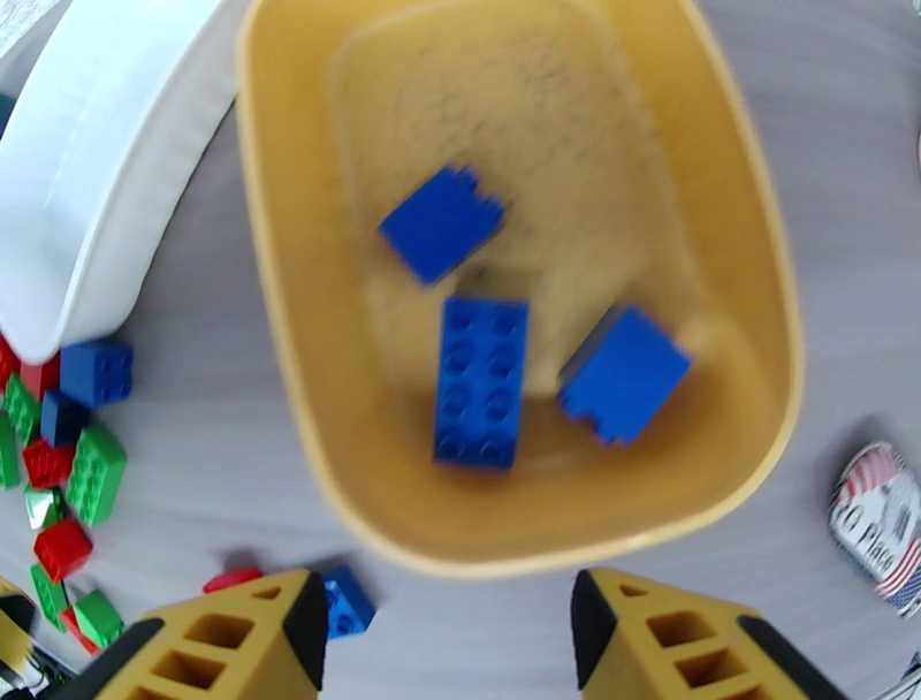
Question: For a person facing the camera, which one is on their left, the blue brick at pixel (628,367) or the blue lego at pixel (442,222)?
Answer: The blue brick.

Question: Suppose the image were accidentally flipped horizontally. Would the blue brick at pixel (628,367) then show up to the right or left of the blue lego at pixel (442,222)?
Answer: Left.

